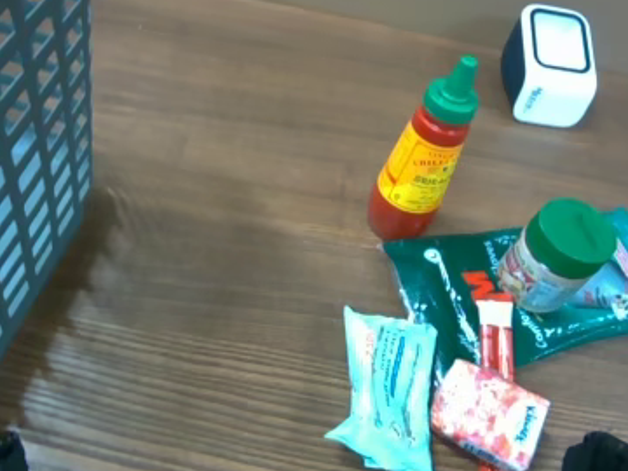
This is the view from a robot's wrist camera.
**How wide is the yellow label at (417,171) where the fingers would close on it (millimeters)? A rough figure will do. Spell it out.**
fifty-four millimetres

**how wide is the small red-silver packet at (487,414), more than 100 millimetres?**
no

